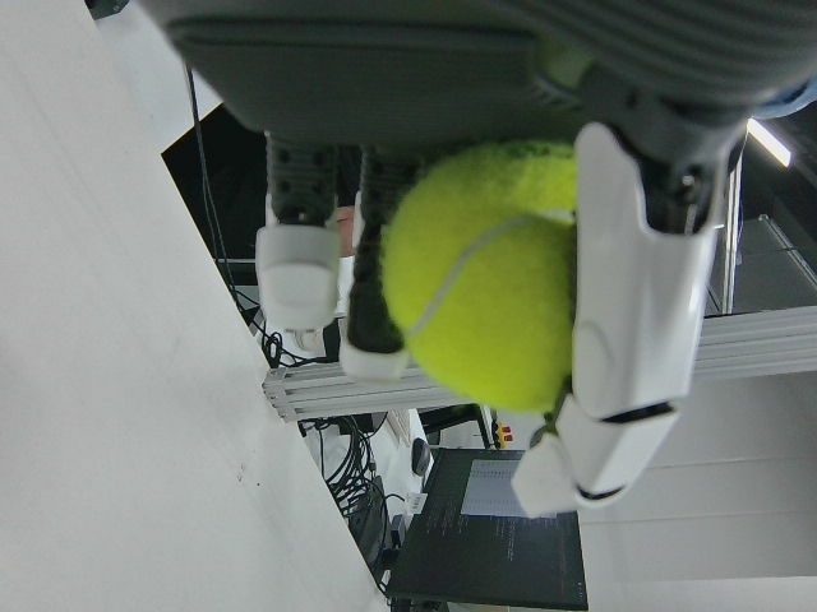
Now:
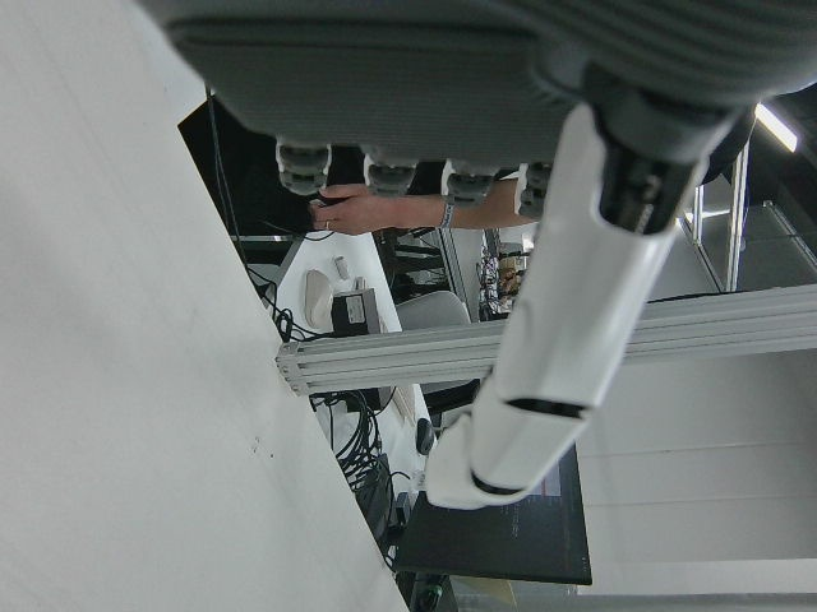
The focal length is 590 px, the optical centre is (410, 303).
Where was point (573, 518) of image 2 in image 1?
[569, 541]
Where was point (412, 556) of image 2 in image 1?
[407, 582]
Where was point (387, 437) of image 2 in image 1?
[381, 459]
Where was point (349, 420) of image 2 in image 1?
[341, 442]
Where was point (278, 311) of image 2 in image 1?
[267, 337]
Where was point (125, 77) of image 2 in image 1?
[107, 106]
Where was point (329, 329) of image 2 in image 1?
[321, 354]
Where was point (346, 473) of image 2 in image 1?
[337, 498]
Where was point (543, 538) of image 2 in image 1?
[538, 563]
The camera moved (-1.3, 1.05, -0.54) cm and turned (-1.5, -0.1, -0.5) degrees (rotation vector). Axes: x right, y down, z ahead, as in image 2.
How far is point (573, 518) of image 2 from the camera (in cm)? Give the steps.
In image 1: (569, 541)
Lens distortion: small
Corrected for the turn = (569, 541) rotated by (1.5, 0.1, 0.5) degrees = (566, 525)
Parallax in x = 566 - 573 = -7 px, too small to triangulate
Estimated depth ≈ 107.1 cm
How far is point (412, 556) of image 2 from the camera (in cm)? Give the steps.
In image 1: (407, 582)
Lens distortion: small
Corrected for the turn = (407, 582) rotated by (1.5, 0.1, 0.5) degrees = (406, 563)
Parallax in y = 563 - 556 = 7 px, too small to triangulate
Estimated depth ≈ 104.4 cm
